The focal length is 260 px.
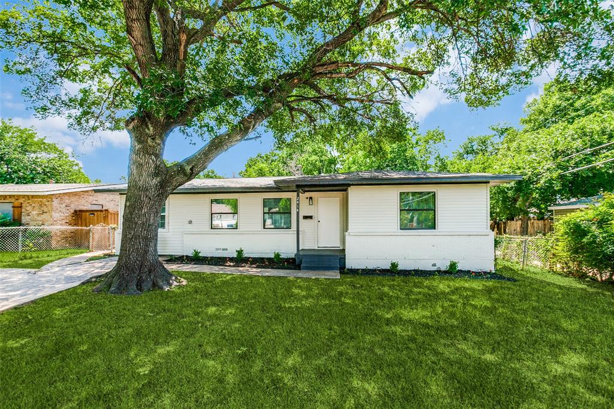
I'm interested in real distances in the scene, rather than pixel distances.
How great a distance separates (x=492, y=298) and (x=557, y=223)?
4509 millimetres

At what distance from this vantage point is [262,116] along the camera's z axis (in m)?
6.70

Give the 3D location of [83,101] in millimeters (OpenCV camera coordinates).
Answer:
(-5937, -2726, 6770)

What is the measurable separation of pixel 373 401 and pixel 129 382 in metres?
2.39

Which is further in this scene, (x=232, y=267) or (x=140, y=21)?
(x=232, y=267)

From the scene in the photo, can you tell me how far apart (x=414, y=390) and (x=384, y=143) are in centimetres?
917

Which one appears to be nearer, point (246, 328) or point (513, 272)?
point (246, 328)

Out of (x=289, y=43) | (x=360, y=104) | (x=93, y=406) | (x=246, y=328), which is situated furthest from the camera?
(x=360, y=104)

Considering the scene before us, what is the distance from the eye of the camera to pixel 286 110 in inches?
375

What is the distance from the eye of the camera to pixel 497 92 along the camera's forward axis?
7387mm

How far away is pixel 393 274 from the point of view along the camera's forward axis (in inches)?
301

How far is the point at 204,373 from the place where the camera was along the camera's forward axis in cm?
270

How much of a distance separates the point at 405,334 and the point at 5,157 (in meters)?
30.3

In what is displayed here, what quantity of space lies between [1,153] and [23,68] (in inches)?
816

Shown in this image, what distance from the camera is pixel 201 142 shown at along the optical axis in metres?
7.21

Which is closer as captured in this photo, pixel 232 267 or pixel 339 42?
pixel 339 42

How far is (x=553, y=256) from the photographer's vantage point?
26.2 ft

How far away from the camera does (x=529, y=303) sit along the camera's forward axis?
16.5 ft

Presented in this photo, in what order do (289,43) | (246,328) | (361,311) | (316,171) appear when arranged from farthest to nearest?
1. (316,171)
2. (289,43)
3. (361,311)
4. (246,328)

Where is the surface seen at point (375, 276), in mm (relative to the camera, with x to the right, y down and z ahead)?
(1935, 2055, 7262)

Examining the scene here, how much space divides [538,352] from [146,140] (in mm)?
7809

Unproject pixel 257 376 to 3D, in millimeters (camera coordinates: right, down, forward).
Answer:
(-512, 1785, 2645)

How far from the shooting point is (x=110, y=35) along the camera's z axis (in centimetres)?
701
